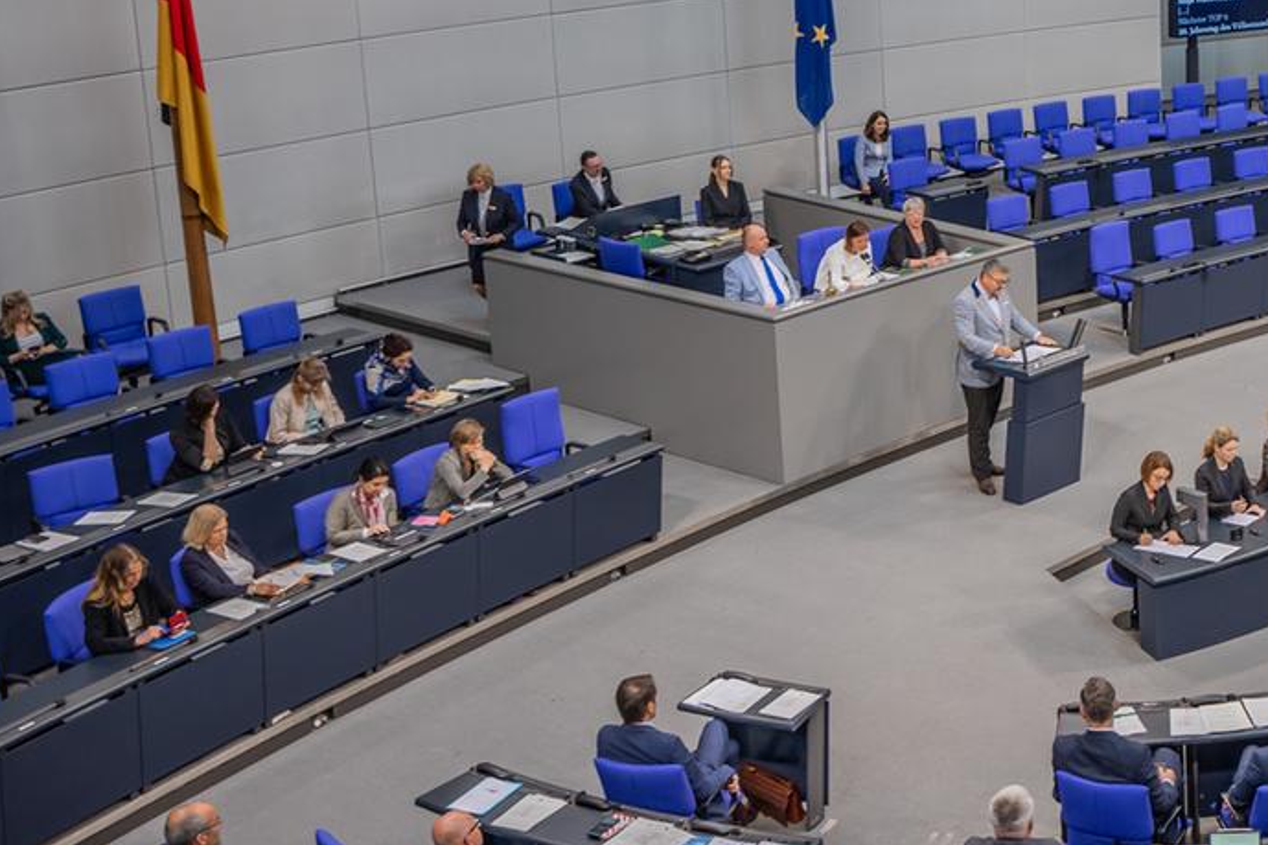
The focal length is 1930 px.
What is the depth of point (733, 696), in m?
7.887
